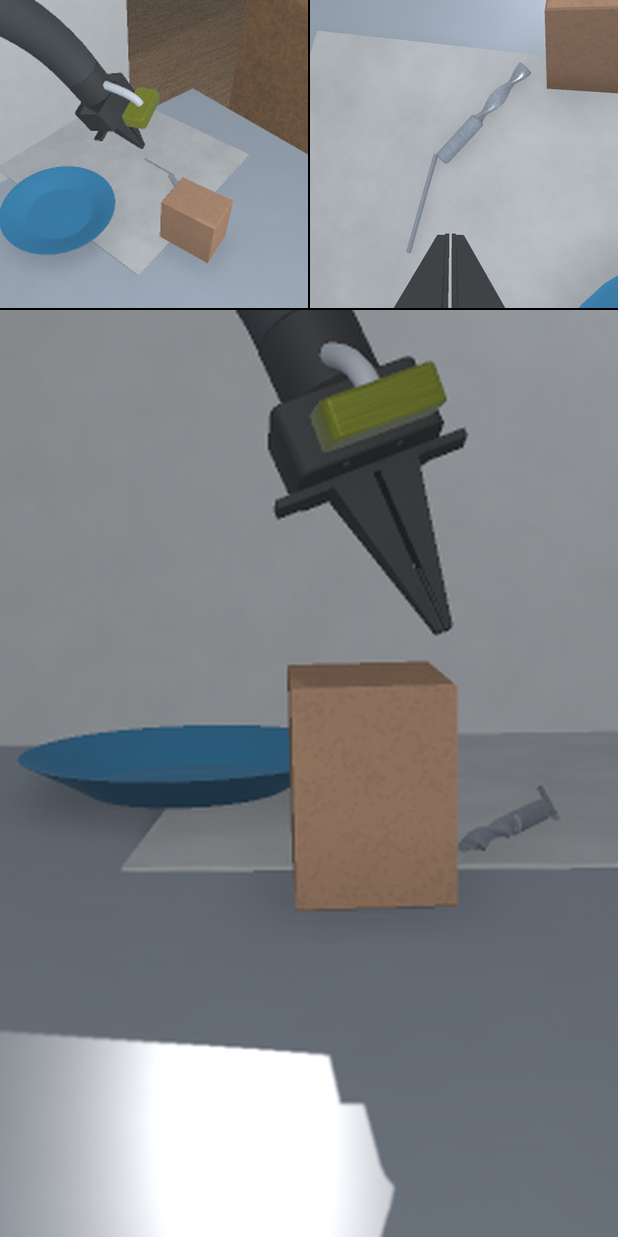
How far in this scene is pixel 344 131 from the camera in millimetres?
266

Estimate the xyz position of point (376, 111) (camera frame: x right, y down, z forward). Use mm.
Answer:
(-81, -39, 258)

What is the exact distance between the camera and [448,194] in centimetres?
22.8

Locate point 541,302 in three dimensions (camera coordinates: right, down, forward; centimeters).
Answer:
(5.4, 10.4, 19.8)

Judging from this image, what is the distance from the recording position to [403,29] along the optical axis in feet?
0.864

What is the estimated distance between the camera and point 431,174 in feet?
0.758

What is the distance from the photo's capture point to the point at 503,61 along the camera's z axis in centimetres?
22.8

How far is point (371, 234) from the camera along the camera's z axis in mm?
243

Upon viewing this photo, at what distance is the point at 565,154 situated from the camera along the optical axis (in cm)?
20.6

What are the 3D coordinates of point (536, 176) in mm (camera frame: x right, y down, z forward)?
(54, 17, 210)

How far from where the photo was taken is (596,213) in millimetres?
195

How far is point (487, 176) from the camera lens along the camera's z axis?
22.0cm
